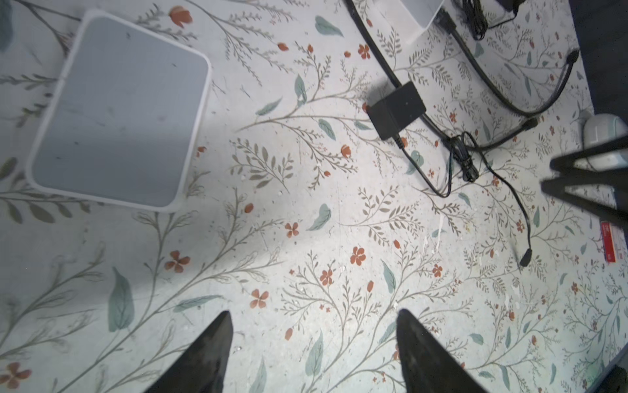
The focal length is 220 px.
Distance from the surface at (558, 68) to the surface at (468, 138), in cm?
34.1
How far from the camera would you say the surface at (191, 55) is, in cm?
14.7
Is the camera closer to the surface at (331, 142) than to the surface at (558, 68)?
yep
